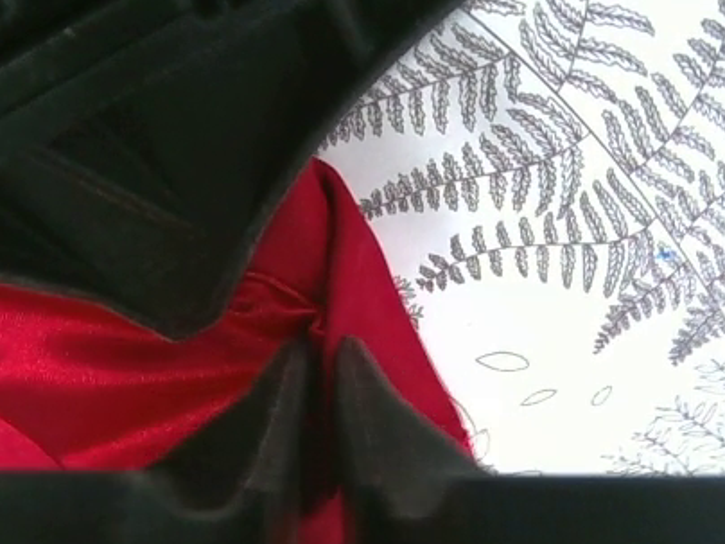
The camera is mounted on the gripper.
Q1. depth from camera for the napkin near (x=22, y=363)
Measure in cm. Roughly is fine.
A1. approximately 16 cm

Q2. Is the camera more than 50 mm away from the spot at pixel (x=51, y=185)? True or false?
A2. true

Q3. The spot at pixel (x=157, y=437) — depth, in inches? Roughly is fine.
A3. approximately 7 in

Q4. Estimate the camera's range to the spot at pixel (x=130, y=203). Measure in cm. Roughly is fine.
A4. approximately 11 cm

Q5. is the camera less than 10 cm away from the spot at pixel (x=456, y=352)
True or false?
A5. false

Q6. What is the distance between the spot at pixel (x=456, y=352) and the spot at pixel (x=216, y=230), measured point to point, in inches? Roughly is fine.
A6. approximately 3 in

